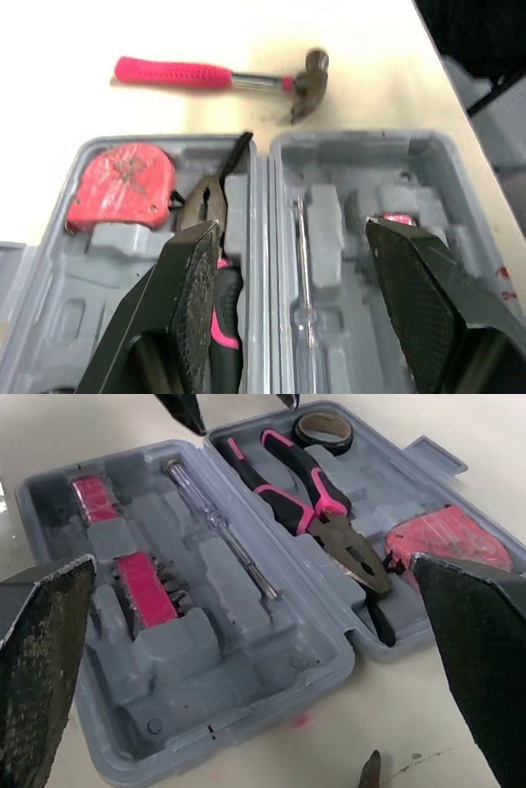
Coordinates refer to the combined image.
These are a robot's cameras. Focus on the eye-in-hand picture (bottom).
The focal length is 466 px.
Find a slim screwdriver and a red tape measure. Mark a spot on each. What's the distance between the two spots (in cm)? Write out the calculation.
Slim screwdriver: pixel (221, 524), depth ~ 26.8 cm
Red tape measure: pixel (450, 541), depth ~ 25.4 cm
Difference across the image ~ 12.6 cm
Depth difference = 26.8 - 25.4 = 1.4 cm
Straight-line distance = sqrt(difference across the image**2 + depth difference**2) = sqrt(12.6**2 + 1.4**2) = 12.7 cm
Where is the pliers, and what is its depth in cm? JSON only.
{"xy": [334, 531], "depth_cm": 26.2}
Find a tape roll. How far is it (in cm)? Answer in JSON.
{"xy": [328, 431], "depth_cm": 34.5}
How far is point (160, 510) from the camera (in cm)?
28.5
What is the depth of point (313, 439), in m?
0.33
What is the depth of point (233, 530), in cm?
26.5
